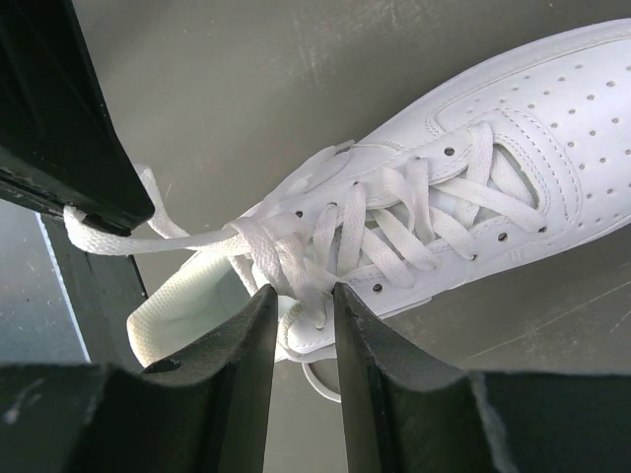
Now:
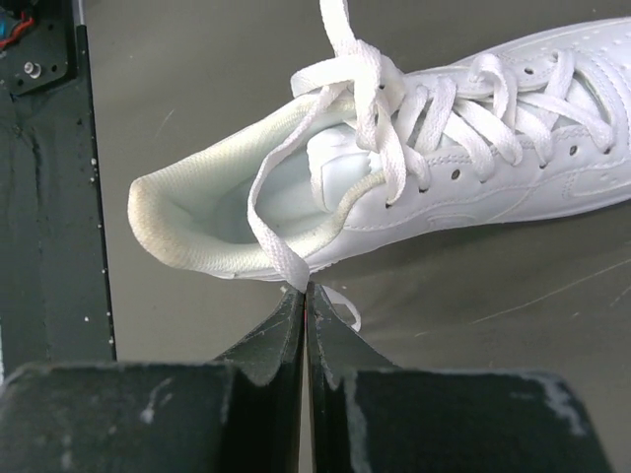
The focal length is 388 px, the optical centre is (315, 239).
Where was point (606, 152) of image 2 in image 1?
[541, 231]
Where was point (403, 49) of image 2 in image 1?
[356, 89]
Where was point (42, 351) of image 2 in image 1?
hidden
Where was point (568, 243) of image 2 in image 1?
[557, 273]
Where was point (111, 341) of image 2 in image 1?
hidden
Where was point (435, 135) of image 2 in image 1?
[353, 255]
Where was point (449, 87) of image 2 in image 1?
[358, 202]
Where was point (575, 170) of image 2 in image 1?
[514, 250]
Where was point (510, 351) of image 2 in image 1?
hidden
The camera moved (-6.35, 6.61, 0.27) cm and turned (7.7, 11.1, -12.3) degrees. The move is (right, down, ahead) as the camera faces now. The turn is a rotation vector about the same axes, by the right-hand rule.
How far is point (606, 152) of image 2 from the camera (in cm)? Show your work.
Same point in image 1: (541, 231)
Lens distortion: small
Corrected for the turn = (541, 231) rotated by (-7.7, -11.1, 12.3) degrees = (444, 319)
Shift in y = 319 - 152 = 167 px
Pixels from centre = 319 - 239 = 80 px
Depth = (focal length · move down - pixels from centre · move ahead) / shift = (388 · 6.61 - 80 · 0.27) / 167 = (2564.68 - 21.6) / 167 = 2543.08 / 167 = 15.2 cm
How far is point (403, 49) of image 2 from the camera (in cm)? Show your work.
Same point in image 1: (356, 89)
Lens distortion: small
Corrected for the turn = (356, 89) rotated by (-7.7, -11.1, 12.3) degrees = (305, 151)
Shift in y = 151 - 49 = 102 px
Pixels from centre = 151 - 239 = -88 px
Depth = (focal length · move down - pixels from centre · move ahead) / shift = (388 · 6.61 - (-88) · 0.27) / 102 = (2564.68 - (-23.76)) / 102 = 2588.44 / 102 = 25.4 cm
